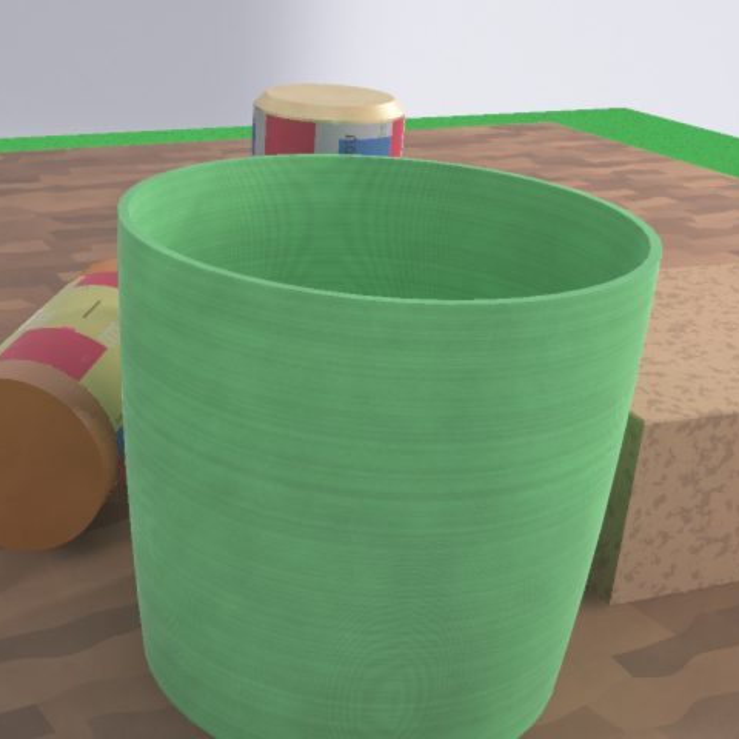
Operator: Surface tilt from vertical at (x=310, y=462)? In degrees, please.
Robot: approximately 2°
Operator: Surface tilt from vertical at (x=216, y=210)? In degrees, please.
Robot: approximately 0°
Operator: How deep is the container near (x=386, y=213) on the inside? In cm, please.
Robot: approximately 12 cm
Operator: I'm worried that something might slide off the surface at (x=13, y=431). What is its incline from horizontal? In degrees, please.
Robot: approximately 90°
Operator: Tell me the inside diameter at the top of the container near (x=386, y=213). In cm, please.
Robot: approximately 13 cm
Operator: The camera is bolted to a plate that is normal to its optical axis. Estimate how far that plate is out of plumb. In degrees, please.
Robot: approximately 23°
